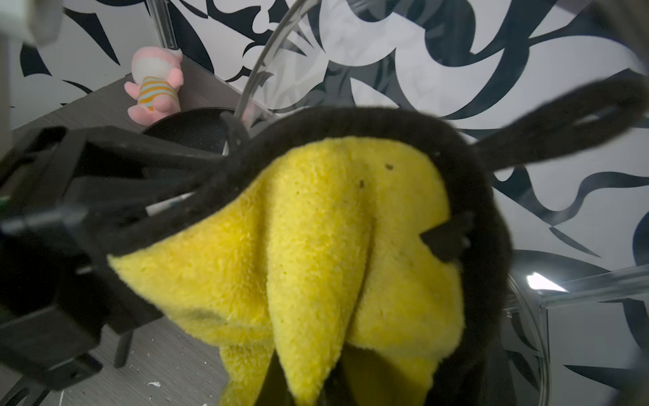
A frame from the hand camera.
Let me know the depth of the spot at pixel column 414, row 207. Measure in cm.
I'd say 6.4 centimeters.
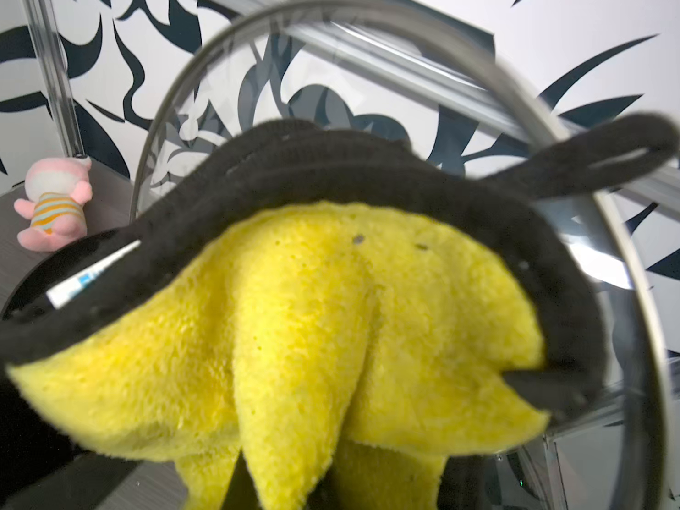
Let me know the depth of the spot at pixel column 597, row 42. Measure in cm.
I'd say 36.6 centimeters.
